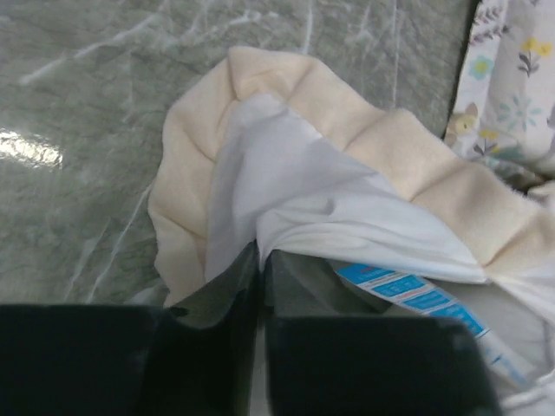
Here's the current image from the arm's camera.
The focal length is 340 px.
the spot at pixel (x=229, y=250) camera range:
171 millimeters
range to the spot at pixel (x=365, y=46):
297 millimeters
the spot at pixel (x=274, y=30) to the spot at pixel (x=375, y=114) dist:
99 millimeters
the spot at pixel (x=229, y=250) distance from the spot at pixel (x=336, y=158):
76 millimeters
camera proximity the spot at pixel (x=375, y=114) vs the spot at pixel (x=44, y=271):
the spot at pixel (x=44, y=271)
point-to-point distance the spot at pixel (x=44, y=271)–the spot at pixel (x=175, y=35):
153 millimeters
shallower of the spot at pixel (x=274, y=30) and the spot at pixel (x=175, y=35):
the spot at pixel (x=175, y=35)
